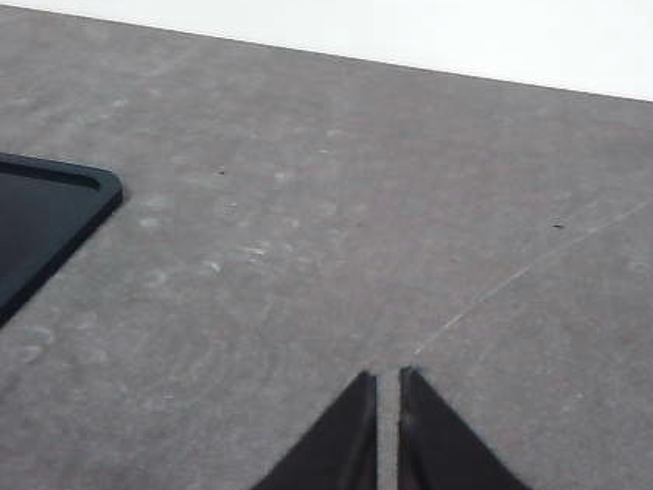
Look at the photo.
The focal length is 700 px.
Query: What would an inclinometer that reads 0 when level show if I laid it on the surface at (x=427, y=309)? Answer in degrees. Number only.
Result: 0
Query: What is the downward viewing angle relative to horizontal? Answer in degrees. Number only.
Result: 32
